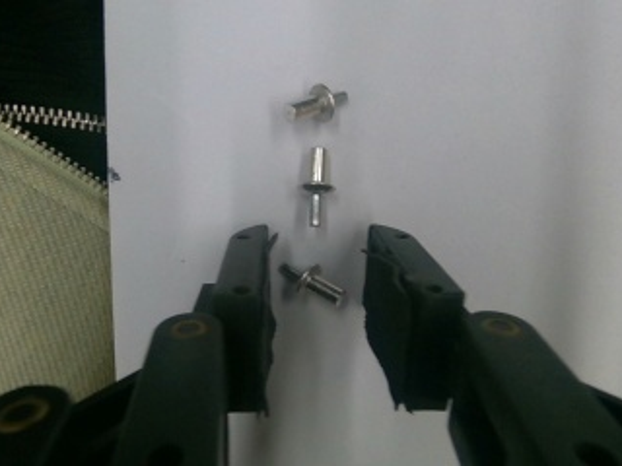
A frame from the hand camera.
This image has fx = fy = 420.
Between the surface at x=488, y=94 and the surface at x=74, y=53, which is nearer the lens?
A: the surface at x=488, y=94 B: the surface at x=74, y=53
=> A
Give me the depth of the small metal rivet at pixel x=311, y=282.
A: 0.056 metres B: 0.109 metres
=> B
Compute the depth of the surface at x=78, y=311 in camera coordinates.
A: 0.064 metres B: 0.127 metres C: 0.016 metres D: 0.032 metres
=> B
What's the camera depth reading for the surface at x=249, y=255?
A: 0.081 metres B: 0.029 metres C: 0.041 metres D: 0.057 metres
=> A
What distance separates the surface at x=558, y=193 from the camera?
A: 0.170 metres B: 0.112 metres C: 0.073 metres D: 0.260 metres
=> B
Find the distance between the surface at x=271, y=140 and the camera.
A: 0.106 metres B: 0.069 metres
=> A
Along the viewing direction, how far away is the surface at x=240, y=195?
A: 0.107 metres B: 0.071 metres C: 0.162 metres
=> A
